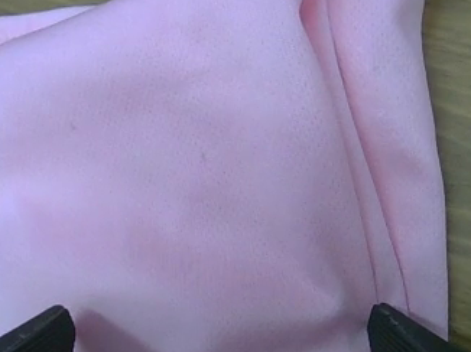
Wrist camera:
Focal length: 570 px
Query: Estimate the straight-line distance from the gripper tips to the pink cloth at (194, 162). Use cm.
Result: 4.2 cm
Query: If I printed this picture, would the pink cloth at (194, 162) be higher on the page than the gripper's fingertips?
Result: yes
